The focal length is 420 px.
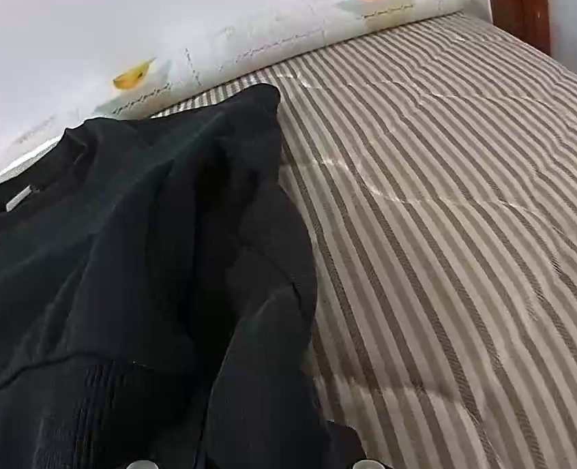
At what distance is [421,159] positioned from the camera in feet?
0.77

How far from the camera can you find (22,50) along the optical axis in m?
0.36

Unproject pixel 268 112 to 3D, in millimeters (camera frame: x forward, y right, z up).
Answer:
(286, -13, 85)

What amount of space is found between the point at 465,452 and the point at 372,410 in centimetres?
3.9

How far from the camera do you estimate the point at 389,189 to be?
0.23 meters

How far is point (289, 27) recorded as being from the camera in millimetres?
367

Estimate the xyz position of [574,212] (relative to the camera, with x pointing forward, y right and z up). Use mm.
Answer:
(178, 144, 16)

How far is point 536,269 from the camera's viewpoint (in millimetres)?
164

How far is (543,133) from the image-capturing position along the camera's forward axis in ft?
0.73

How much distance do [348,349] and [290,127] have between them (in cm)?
18.0

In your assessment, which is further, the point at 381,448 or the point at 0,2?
the point at 0,2

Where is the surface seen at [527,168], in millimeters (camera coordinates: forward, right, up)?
(206, 133, 40)

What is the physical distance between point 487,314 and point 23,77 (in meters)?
0.48

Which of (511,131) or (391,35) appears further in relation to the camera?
(391,35)

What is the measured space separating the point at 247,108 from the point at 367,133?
8.3 cm

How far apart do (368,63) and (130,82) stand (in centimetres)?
22.3

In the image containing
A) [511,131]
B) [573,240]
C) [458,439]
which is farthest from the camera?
[511,131]

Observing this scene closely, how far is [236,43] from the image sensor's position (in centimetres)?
36.9

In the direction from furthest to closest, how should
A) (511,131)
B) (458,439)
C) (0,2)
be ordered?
1. (0,2)
2. (511,131)
3. (458,439)

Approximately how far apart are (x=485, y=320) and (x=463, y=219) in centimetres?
5.7

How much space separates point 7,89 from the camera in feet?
1.24

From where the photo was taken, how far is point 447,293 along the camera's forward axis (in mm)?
171
